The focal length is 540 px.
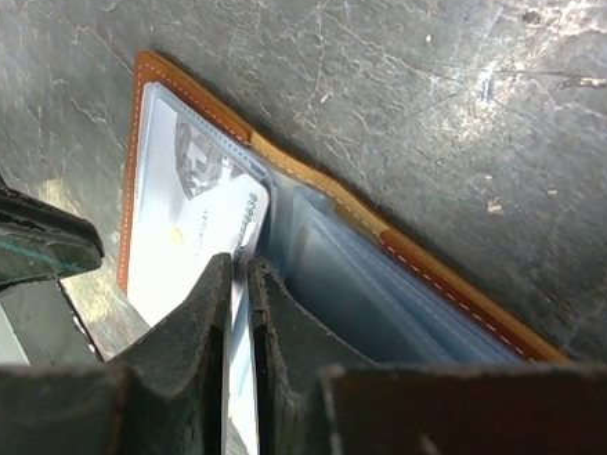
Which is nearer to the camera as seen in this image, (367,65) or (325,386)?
(325,386)

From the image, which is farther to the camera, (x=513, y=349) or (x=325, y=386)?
(x=513, y=349)

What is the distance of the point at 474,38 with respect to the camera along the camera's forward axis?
0.098m

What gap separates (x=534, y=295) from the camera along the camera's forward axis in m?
0.105

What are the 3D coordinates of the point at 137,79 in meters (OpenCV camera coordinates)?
(-0.056, -0.050, 0.175)

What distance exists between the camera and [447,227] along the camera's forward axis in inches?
4.47

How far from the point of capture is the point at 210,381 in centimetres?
7.3

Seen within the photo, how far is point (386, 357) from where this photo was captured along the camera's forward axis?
0.407 feet

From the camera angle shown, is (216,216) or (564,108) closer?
(564,108)

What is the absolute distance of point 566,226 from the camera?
0.097 meters

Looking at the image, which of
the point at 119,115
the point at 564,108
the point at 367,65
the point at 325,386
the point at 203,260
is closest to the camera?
the point at 325,386

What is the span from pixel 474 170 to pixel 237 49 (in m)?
0.070

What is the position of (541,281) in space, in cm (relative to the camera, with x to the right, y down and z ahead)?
(4.3, 1.0, 10.3)

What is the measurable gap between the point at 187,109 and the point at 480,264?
92 millimetres

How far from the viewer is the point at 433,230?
11.6 cm

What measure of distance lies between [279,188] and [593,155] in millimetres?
70

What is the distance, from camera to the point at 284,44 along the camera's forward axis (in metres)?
0.128

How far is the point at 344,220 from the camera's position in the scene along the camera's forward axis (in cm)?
12.9

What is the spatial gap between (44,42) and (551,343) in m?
0.219

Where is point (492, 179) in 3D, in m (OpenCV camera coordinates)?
(0.035, -0.009, 0.104)

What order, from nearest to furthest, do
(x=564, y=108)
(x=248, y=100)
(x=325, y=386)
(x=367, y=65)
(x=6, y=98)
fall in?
(x=325, y=386), (x=564, y=108), (x=367, y=65), (x=248, y=100), (x=6, y=98)

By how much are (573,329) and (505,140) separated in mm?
36

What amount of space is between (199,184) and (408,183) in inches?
2.68
